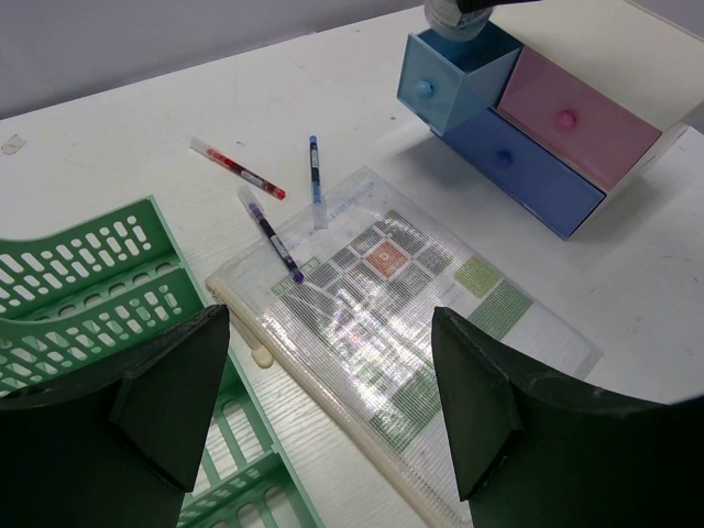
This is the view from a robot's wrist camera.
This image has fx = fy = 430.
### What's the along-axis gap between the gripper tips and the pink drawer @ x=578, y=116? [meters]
0.293 m

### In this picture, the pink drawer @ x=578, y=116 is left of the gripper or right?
right

